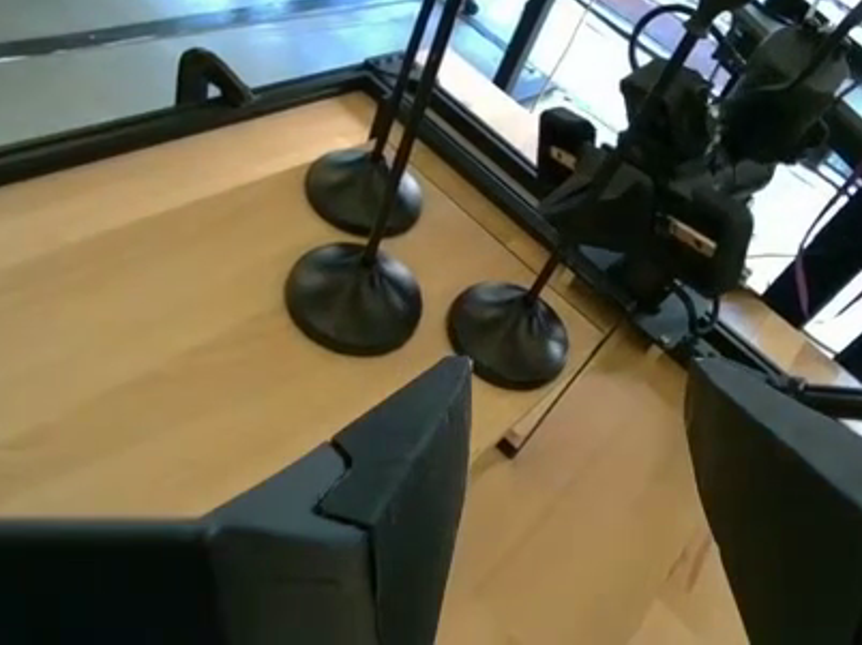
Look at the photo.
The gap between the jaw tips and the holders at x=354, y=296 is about 0.24 m.
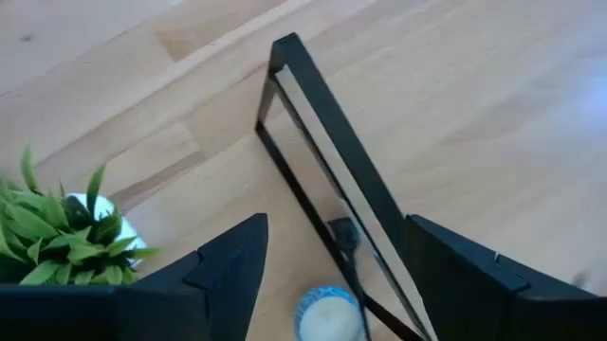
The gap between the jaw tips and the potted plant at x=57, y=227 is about 0.16 m.
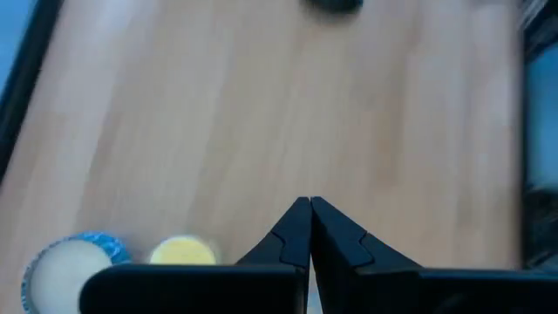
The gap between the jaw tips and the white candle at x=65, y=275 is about 0.18 m.
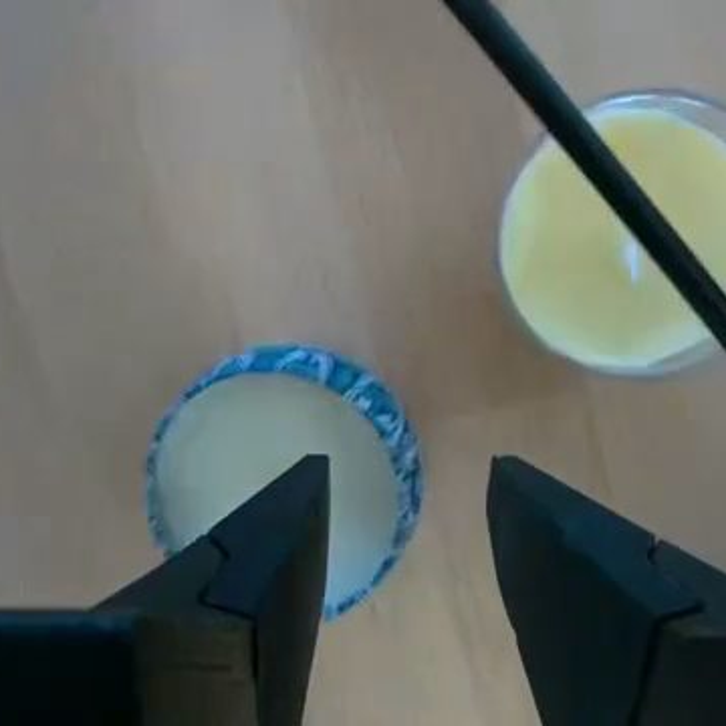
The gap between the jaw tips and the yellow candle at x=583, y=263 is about 0.05 m.
